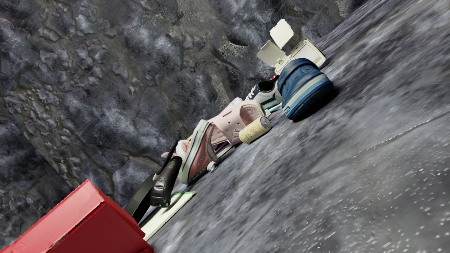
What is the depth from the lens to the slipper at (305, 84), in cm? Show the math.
Edge pixels: (283, 111), (328, 77)
Physical span across the line of sight ≈ 11.5 cm
Span in pixels = √((328 - 283)² + (111 - 77)²) = 56 px
Focal length ≈ 320 px
Distance = focal length × physical span / span in pixels = 320 × 11.5 / 56 = 65.7 cm
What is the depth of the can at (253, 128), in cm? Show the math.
Edge pixels: (240, 140), (270, 121)
Physical span across the line of sight ≈ 8.3 cm
Span in pixels = √((270 - 240)² + (140 - 121)²) = 36 px
Distance = focal length × physical span / span in pixels = 320 × 8.3 / 36 = 73.8 cm
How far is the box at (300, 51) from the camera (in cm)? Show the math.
Edge pixels: (273, 26), (319, 67)
Physical span across the line of sight ≈ 18.9 cm
Span in pixels = √((319 - 273)² + (67 - 26)²) = 62 px
Distance = focal length × physical span / span in pixels = 320 × 18.9 / 62 = 97.5 cm
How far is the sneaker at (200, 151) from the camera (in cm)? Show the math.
Edge pixels: (208, 121), (185, 184)
Physical span across the line of sight ≈ 18.5 cm
Span in pixels = √((208 - 185)² + (184 - 121)²) = 67 px
Distance = focal length × physical span / span in pixels = 320 × 18.5 / 67 = 88.4 cm
